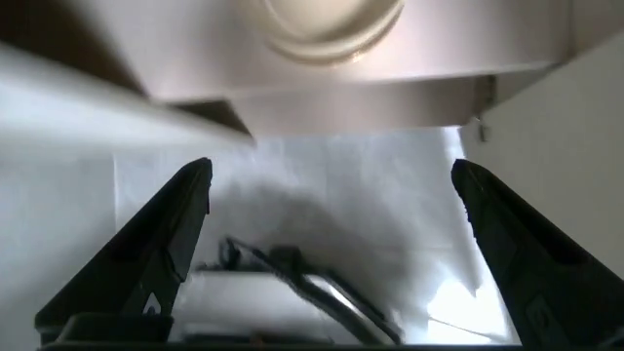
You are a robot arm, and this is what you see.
Q1. depth of point [555, 126]
No need to be exact. Don't use digits.
A1. twenty-nine centimetres

Q2. depth of point [83, 247]
No need to be exact. Don't use digits.
A2. seventy-five centimetres

Q3. depth of point [377, 251]
No need to be exact. Don't use digits.
A3. seventy centimetres

Q4. depth of point [243, 329]
No need to be exact. Don't use digits.
A4. fifty-two centimetres

Q5. depth of point [573, 95]
No need to be exact. Don't use digits.
A5. twenty-five centimetres

Q6. depth of point [529, 183]
No need to be exact. Don't use digits.
A6. thirty-six centimetres

Q7. What distance is point [410, 280] from the camera at? No need to be exact. Don't use digits.
A7. sixty-nine centimetres

Q8. What's the spatial distance between point [573, 95] and point [410, 280]? No need to be exact. Don't use digits.
A8. fifty-two centimetres

